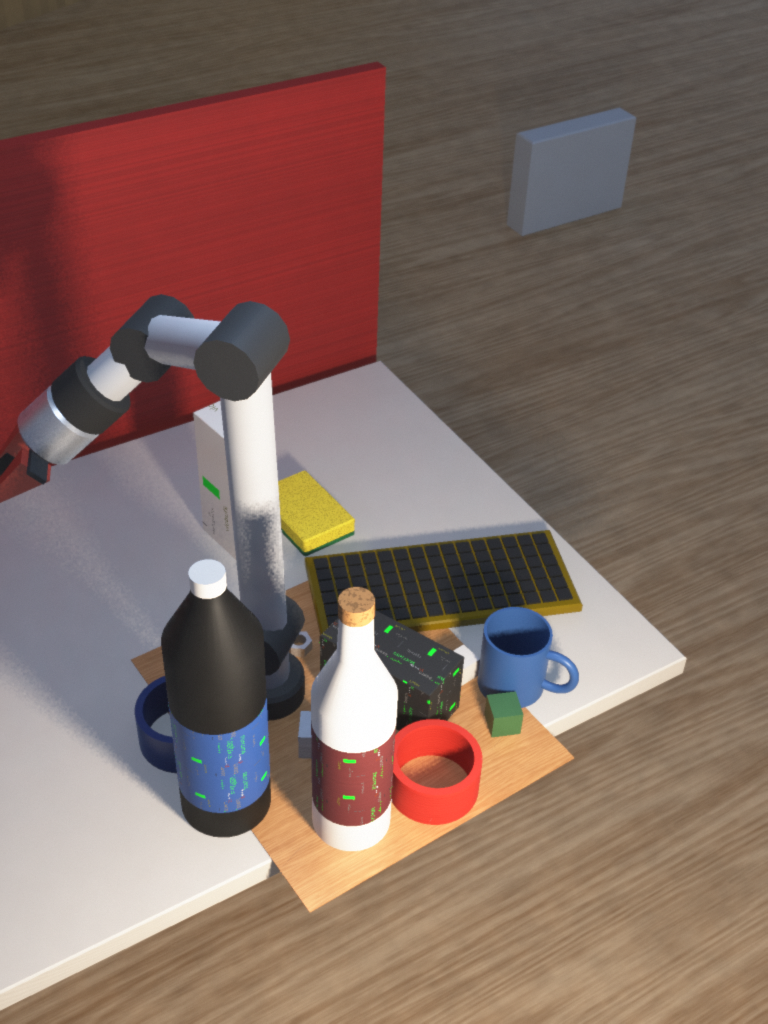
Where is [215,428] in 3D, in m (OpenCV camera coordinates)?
(-0.186, -0.092, 1.400)

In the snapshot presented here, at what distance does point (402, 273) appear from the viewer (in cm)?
324.6

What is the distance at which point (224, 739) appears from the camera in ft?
3.659

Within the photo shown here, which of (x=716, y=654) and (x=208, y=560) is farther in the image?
(x=716, y=654)

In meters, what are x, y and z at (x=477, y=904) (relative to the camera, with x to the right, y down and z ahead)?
(0.140, 0.586, 1.893)

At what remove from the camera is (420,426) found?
5.602 feet

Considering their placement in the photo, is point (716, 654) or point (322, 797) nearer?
point (322, 797)

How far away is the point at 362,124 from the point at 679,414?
143.4 cm

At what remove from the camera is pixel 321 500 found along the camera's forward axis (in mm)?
1547

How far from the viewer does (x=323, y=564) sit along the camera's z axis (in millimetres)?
1474

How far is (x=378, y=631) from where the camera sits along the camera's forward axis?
1.311m

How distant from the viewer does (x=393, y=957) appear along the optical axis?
1.824 m

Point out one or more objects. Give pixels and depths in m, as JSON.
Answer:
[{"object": "mug", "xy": [520, 669], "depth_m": 1.301}, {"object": "keyboard", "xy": [448, 580], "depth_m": 1.461}]

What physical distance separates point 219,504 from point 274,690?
0.872 feet

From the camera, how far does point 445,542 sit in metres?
1.513

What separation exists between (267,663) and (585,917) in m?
0.873

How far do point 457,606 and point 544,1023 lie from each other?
0.700 meters

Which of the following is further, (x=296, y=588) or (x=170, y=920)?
(x=296, y=588)
